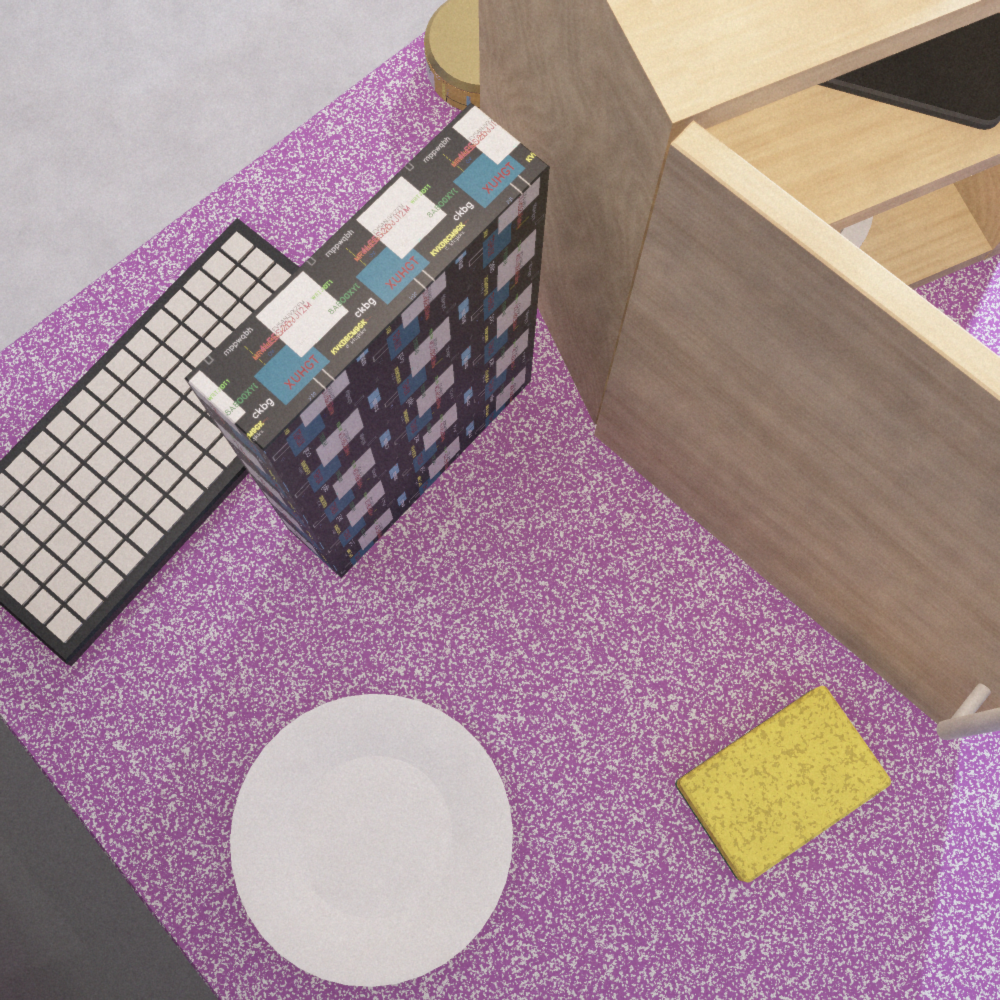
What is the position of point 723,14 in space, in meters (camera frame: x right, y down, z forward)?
(0.090, -0.195, 0.496)

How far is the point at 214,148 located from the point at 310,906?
1.278m

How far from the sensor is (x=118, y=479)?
2.682 feet

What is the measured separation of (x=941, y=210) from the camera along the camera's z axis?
0.872 meters

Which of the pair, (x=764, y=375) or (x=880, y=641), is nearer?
(x=764, y=375)

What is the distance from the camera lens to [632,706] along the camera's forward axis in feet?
2.621

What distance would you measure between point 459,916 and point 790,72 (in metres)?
0.516

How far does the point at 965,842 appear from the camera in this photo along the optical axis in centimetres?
77.9

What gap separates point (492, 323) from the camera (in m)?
0.681

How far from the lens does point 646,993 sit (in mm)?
755

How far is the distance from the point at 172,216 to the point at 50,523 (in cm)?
101.8

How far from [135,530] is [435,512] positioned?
0.197 meters

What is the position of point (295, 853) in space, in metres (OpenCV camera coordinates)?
(-0.127, 0.220, 0.770)

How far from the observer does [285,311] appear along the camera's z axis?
55.5 cm

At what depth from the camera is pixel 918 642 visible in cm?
70.6

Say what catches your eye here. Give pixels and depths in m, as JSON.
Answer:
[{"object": "plate", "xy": [371, 840], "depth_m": 0.773}, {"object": "keyboard", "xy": [127, 456], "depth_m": 0.825}]

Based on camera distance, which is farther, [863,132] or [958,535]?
[863,132]

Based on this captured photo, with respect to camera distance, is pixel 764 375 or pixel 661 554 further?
pixel 661 554
